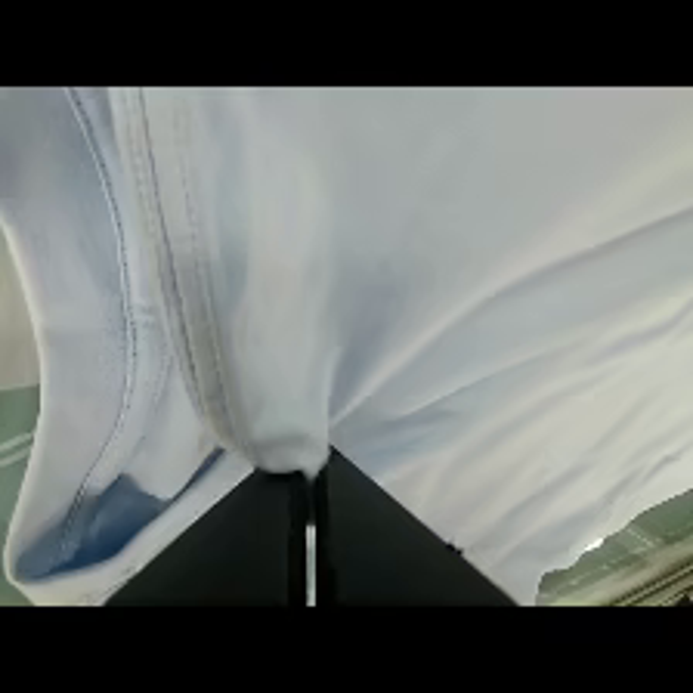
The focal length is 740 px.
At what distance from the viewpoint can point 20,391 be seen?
17.8cm
